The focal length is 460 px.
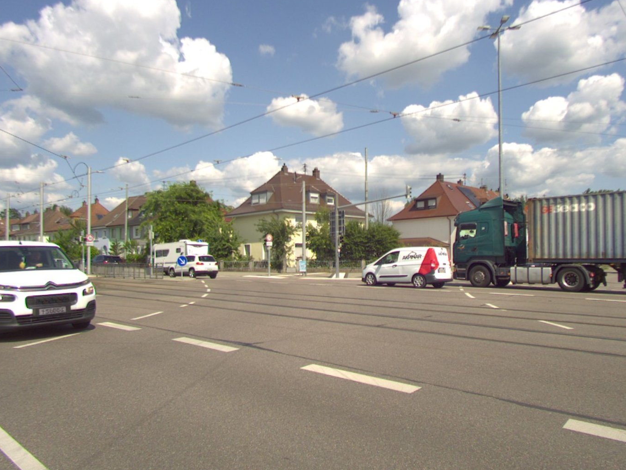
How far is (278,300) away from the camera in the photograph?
15.6 m

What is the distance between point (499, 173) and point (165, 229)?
36313 mm

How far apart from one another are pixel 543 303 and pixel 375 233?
30.6 metres

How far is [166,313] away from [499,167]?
20.5 metres

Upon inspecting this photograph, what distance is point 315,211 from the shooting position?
49354mm

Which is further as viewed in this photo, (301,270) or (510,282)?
(301,270)

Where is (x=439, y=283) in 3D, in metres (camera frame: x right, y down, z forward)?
(4.99, 1.84, 17.93)

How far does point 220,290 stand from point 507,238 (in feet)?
42.1

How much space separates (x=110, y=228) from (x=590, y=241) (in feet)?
219

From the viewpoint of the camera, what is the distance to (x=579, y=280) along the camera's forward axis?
17.2 m

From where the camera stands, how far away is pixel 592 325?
9008mm

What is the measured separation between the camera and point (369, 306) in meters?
13.3

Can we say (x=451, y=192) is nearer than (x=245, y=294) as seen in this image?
No

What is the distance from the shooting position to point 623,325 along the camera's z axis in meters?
8.98

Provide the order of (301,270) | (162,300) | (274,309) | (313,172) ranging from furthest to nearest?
(313,172) → (301,270) → (162,300) → (274,309)

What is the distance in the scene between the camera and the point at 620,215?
53.6 ft

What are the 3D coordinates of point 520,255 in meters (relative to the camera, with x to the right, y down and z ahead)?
(8.63, 0.83, 18.79)

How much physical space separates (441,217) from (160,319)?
154 ft

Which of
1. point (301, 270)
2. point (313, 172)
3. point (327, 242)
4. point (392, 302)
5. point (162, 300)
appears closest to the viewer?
point (392, 302)

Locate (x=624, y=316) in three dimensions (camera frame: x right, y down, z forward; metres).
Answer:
(7.22, 1.83, 10.37)

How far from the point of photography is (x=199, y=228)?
51.1 m

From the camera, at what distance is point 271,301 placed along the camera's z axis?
15225mm

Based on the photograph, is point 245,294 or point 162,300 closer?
point 162,300
